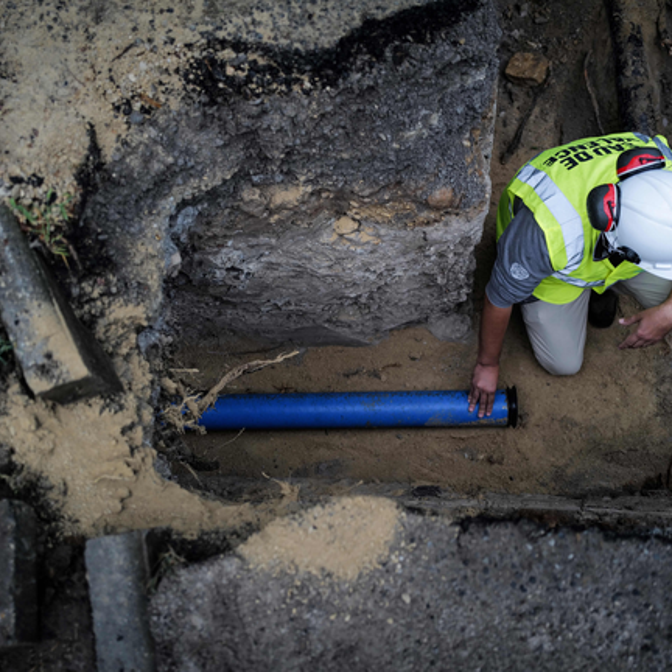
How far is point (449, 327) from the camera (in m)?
3.295
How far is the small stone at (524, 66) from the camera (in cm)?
362.1
